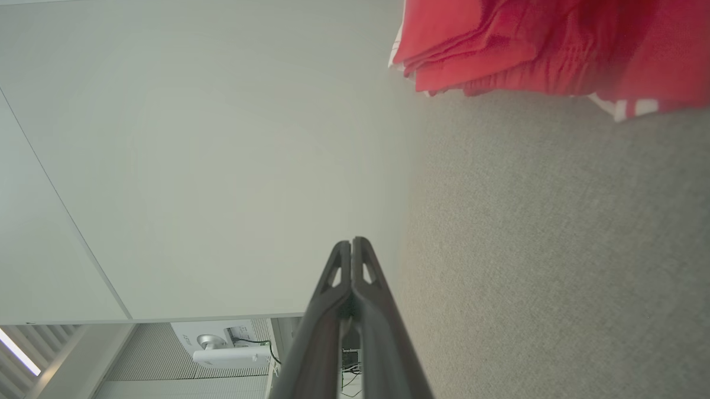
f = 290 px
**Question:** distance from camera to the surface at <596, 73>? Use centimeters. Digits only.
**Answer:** 11.4

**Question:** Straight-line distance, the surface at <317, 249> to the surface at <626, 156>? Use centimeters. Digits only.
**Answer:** 84.4

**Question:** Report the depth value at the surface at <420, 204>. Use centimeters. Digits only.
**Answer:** 39.0

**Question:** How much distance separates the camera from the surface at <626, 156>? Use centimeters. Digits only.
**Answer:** 12.4

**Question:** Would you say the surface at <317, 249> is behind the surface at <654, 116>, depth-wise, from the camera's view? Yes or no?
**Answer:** Yes.

